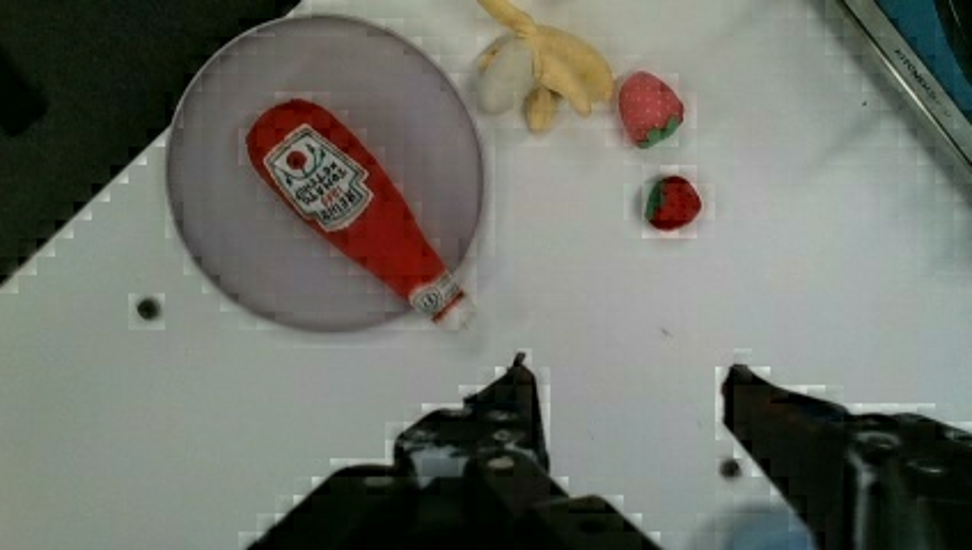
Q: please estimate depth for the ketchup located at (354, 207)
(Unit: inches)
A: approximately 19.5 inches
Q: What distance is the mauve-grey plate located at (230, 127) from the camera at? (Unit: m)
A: approximately 0.505 metres
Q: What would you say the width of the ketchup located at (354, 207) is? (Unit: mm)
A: approximately 59 millimetres
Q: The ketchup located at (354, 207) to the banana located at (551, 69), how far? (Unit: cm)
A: approximately 17.7 centimetres
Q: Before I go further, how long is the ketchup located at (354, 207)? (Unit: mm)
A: approximately 209 millimetres
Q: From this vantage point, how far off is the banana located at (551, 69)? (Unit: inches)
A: approximately 20.6 inches
